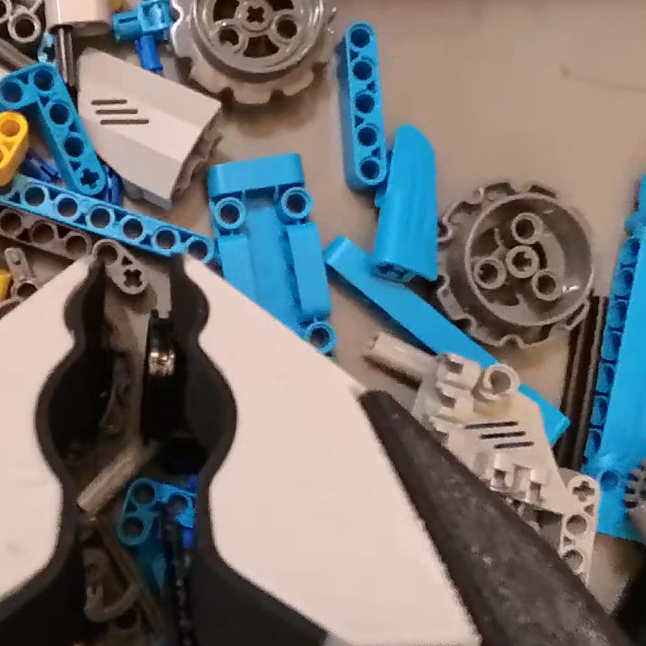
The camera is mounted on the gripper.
farther from camera (the spot at pixel x=558, y=30 vs the spot at pixel x=74, y=380): The spot at pixel x=558, y=30
estimated depth of the spot at pixel x=0, y=138: 13.4 cm
nearest pick (the spot at pixel x=317, y=445, the spot at pixel x=490, y=441): The spot at pixel x=317, y=445
